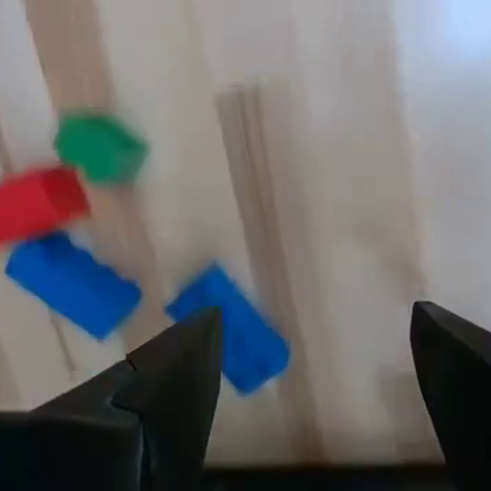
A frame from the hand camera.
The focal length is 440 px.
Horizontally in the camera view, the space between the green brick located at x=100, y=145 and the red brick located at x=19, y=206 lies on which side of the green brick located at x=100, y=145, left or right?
left
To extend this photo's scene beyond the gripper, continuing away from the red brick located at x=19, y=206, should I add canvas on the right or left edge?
right
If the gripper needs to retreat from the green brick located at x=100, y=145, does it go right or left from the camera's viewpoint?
right
